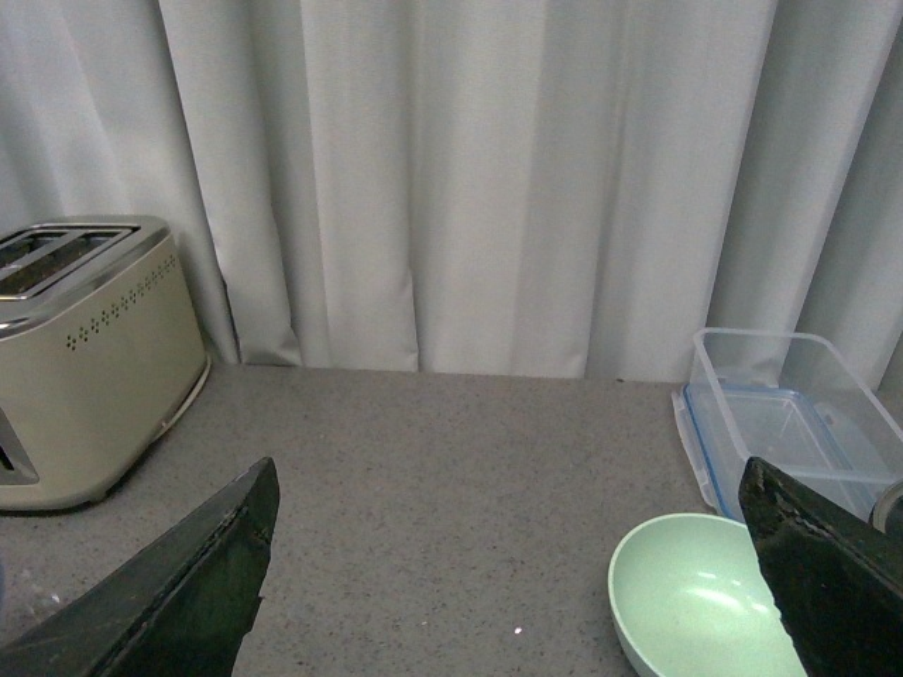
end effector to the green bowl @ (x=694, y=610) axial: 17 cm
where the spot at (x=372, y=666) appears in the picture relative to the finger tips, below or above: Below
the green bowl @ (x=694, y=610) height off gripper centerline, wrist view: Down 28 cm
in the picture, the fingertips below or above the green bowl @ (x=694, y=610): Above
